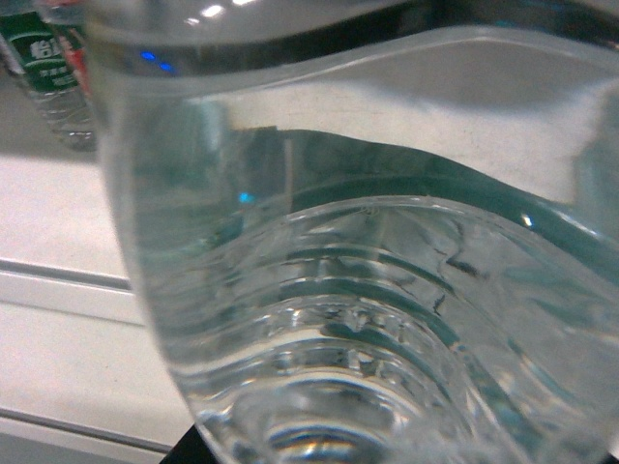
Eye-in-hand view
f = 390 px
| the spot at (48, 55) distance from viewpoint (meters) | 0.273 |
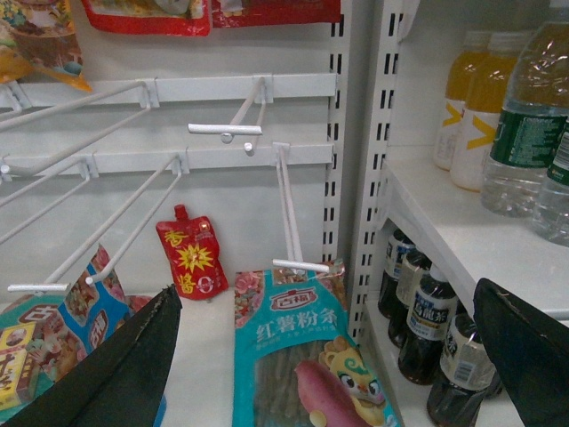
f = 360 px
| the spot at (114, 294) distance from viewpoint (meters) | 0.406 |
